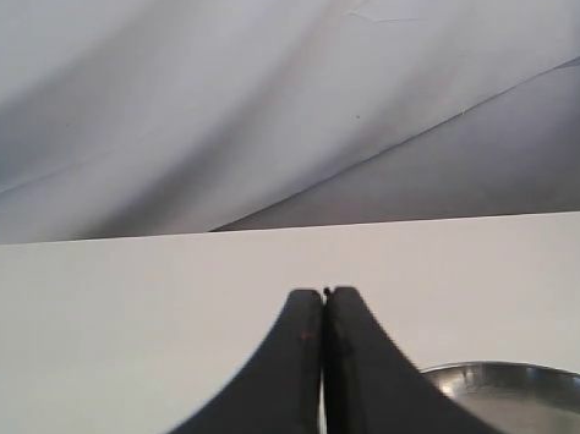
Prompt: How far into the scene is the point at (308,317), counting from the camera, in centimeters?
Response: about 10.3cm

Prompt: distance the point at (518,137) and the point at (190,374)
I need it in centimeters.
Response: about 54.8cm

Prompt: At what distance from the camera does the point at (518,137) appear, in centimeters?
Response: about 75.2cm

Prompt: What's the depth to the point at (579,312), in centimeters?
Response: about 41.6cm

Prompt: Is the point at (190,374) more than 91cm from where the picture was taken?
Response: no

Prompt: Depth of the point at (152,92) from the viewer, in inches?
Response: about 26.3in

